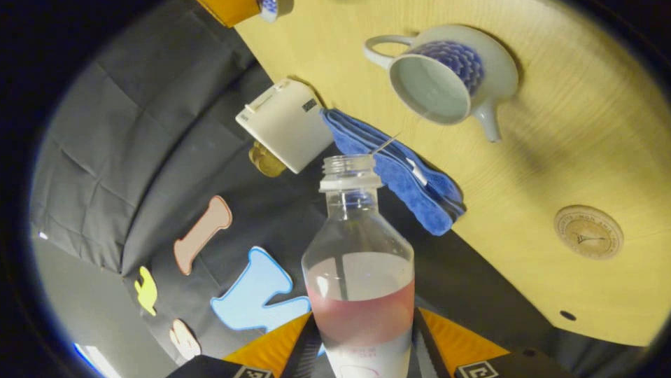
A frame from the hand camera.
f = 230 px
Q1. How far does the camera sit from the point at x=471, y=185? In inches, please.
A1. 12.3 in

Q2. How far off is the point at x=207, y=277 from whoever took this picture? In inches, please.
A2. 22.9 in

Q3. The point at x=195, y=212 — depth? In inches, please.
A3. 26.9 in

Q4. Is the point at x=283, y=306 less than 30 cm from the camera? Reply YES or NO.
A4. NO

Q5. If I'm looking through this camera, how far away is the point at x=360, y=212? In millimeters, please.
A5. 104 mm

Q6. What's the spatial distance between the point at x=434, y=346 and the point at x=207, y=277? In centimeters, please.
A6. 72.5 cm

